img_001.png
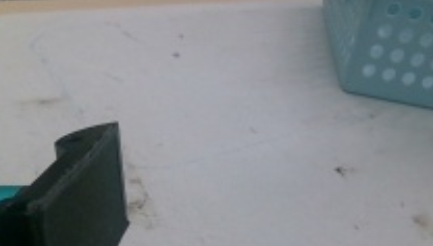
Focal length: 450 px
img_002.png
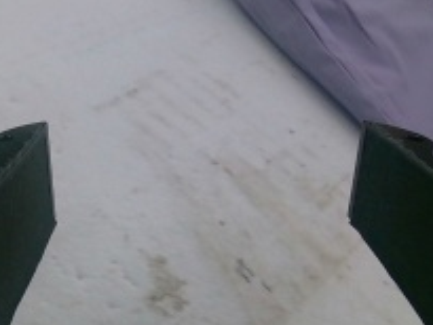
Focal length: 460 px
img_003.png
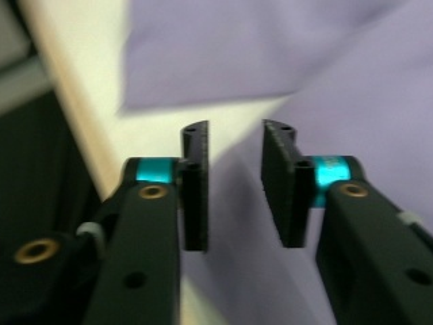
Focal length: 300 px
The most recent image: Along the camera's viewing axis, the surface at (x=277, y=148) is 9.7 centimeters out.
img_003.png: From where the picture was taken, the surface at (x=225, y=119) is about 17.6 centimeters away.
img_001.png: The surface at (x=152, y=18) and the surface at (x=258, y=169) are 20.4 centimeters apart.
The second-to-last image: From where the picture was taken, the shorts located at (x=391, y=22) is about 31.4 centimeters away.
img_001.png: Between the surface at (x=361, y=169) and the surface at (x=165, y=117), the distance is 12.1 centimeters.
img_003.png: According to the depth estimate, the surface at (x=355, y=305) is 6.2 centimeters from the camera.
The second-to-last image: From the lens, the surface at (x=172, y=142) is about 20.6 centimeters away.
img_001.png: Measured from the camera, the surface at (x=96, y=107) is 27.6 centimeters away.
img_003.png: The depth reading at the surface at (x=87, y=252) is 6.6 centimeters.
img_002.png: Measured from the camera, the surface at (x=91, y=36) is 24.2 centimeters away.
